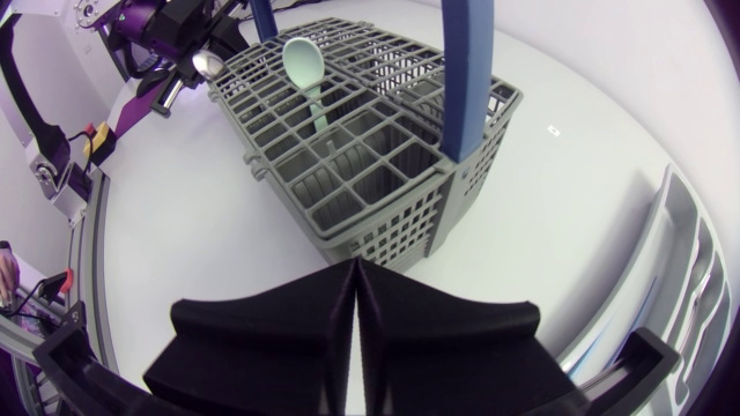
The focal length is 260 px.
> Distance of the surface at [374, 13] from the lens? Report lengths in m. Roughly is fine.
0.57 m, roughly.
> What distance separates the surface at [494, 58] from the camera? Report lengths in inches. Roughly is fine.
Roughly 15 in from the viewpoint.
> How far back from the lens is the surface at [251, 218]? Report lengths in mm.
That's 244 mm.
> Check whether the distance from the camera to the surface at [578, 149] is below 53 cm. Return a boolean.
true
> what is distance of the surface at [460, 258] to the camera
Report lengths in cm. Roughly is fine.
Estimated at 20 cm.
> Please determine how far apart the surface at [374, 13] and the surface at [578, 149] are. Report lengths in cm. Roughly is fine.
Roughly 58 cm in a straight line.
